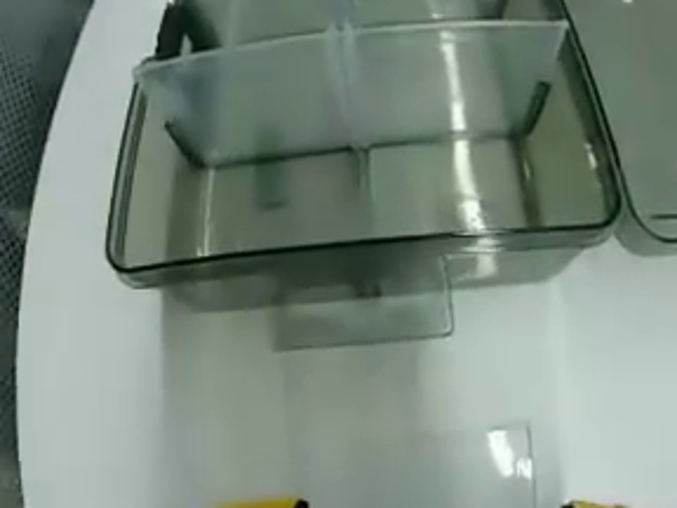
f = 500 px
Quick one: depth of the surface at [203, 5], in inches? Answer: Estimated at 6.0 in.
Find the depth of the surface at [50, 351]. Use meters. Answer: Around 0.154 m.
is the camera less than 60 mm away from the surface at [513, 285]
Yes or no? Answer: No
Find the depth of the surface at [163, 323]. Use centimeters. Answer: The surface at [163, 323] sits about 15.0 cm away.
